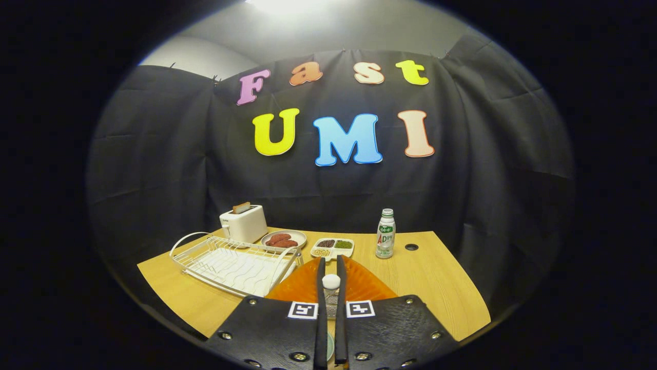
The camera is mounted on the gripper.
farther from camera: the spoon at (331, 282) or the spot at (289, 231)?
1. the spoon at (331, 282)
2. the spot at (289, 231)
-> 2
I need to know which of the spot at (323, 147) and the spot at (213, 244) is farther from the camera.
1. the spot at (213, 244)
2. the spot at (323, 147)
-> 2
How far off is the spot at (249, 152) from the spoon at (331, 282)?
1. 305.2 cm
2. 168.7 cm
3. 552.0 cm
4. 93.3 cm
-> 4
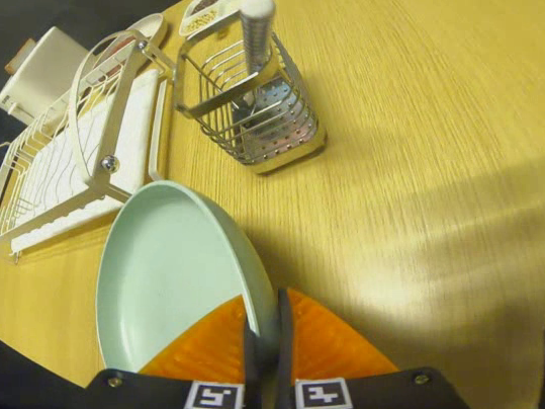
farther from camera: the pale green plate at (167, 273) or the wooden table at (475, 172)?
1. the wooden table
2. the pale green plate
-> 2
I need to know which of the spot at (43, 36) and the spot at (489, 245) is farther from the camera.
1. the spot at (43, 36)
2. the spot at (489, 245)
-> 1
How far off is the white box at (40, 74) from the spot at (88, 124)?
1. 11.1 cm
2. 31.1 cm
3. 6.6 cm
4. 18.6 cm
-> 4
